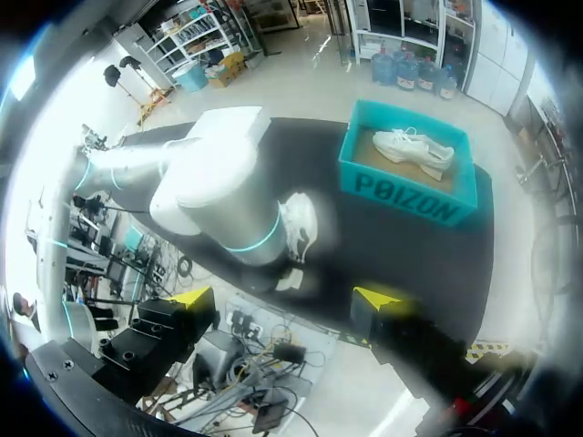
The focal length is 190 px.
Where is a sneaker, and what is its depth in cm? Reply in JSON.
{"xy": [298, 211], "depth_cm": 54.8}
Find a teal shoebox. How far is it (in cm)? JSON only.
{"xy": [399, 186], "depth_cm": 41.9}
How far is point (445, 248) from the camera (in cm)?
42.9
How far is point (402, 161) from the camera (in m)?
0.548
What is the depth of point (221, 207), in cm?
16.1
